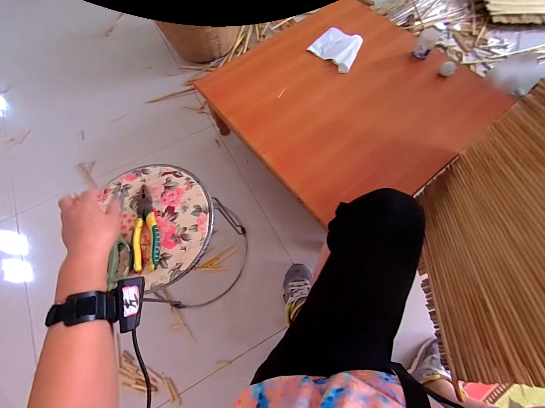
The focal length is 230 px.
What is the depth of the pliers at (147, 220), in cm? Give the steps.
Opposite edges: (142, 184), (142, 270)
Real size across the view ≈ 18.1 cm
Size in the image = 270 - 184 = 86 px
Distance from the camera = focal length * real size / size in the image = 230 * 18.1 / 86 = 48.4 cm
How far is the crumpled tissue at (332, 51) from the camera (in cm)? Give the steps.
Opposite edges: (310, 44), (349, 71)
Real size across the view ≈ 15.2 cm
Size in the image = sqrt((349 - 310)^2 + (71 - 44)^2) = 47 px
Distance from the camera = focal length * real size / size in the image = 230 * 15.2 / 47 = 74.4 cm
